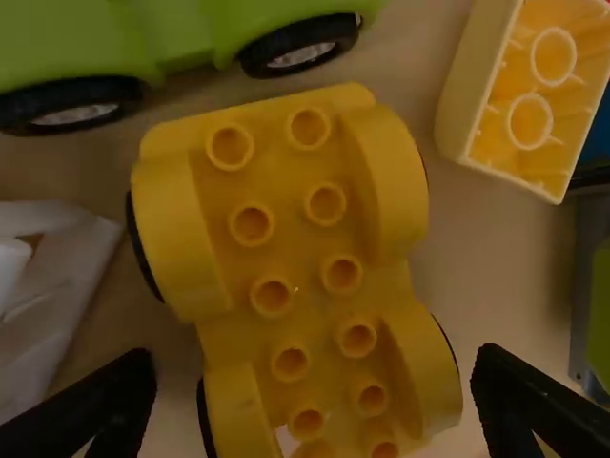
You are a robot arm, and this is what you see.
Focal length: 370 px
Q: How much higher or lower than the tool line is the yellow brick located at (534, 95), as seen by the wrist camera, in cm? Reply in plain English.
A: Roughly 6.3 cm up.
Q: How much further along its pointing direction must the tool tip go to reach the level of the green car located at (172, 38), in cm? Reply in plain English.
A: 0.9 cm forward.
Q: Please tell me if, in the camera image, the end effector must shift up or down to be aimed at the green car located at (172, 38). Reply in plain English.
A: Nudge it up.
Q: From the fingertips, how far forward (along the gripper axis) is the yellow brick located at (534, 95), in cm? Reply in plain English.
A: Close to 2.8 cm.
